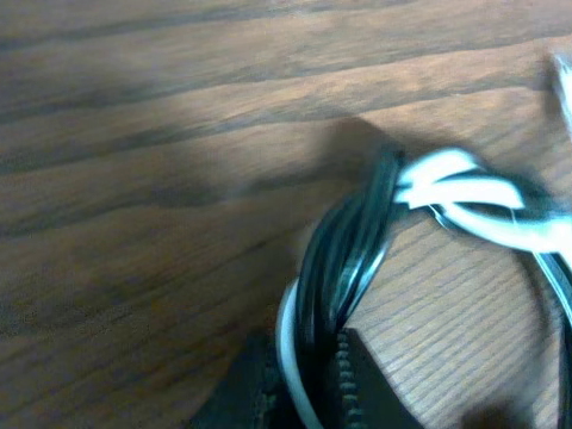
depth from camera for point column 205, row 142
10.1 centimeters
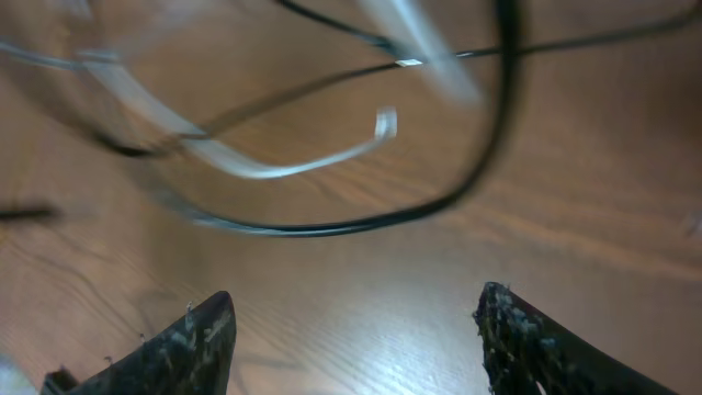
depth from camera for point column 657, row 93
26.8 centimeters
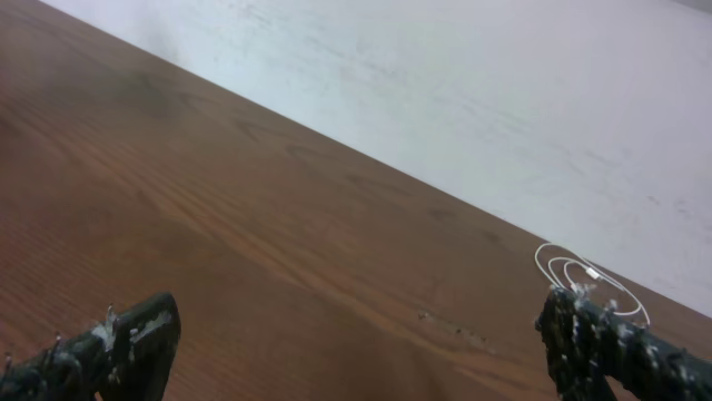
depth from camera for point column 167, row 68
65.9 centimeters
